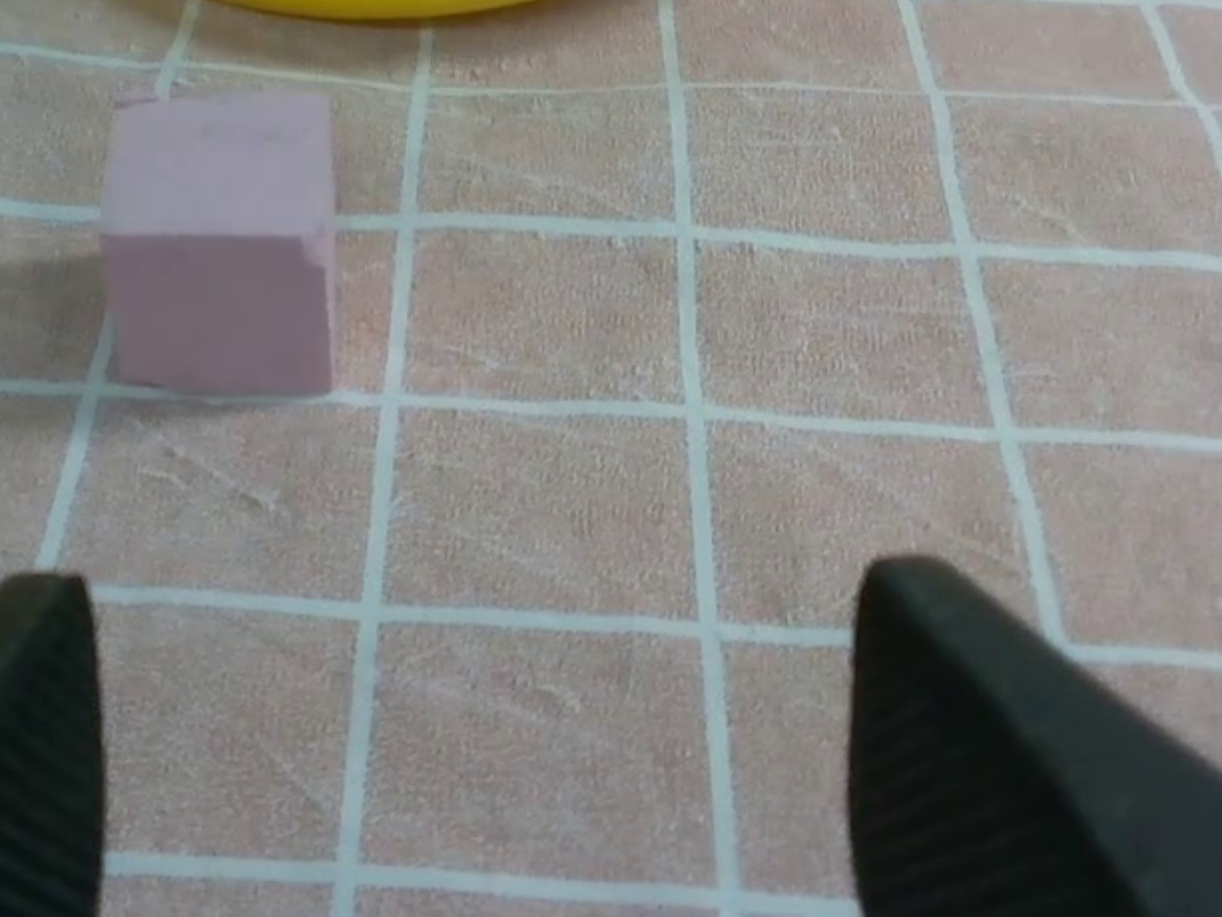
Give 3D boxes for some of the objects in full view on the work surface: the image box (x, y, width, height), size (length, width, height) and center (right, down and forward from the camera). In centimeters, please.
1. pink cube: [102, 92, 233, 303]; [3.4, 3.3, 3.5]; [-6.1, -3.2, 27.9] cm

